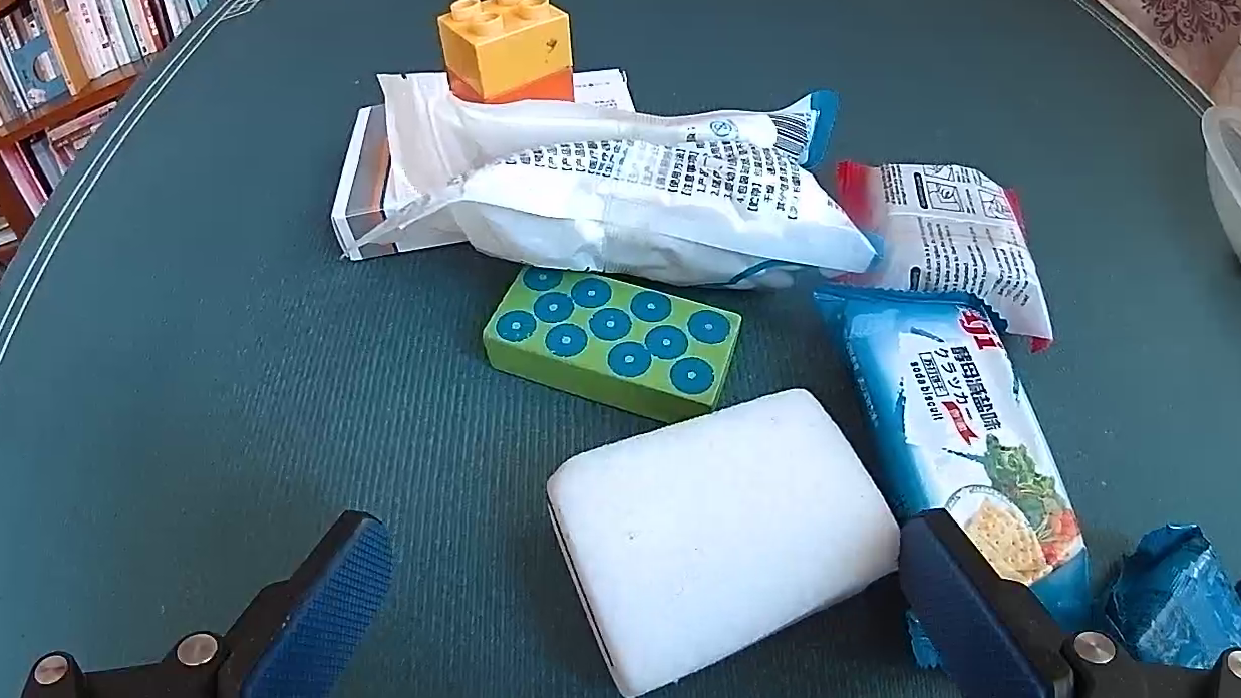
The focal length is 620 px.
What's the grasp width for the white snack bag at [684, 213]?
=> Roughly 3.4 centimetres
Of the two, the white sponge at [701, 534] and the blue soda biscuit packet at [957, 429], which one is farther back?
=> The blue soda biscuit packet
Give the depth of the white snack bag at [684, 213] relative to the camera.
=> Roughly 14.5 centimetres
